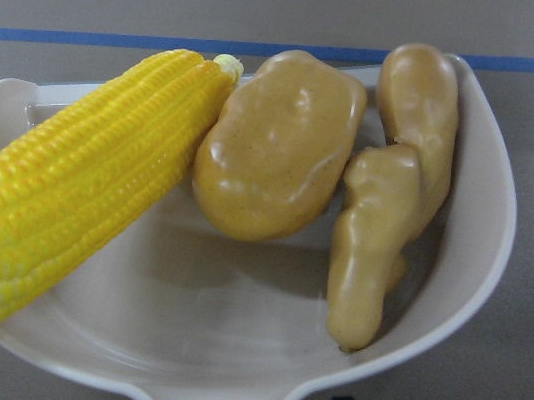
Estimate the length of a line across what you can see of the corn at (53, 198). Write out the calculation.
Real size ≈ 4.6 cm
Edges: (13, 142), (92, 252)
Apparent size = √((92 − 13)² + (252 − 142)²) = 135 px
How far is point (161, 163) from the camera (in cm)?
17.8
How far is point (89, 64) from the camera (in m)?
0.279
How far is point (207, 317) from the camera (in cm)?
19.9
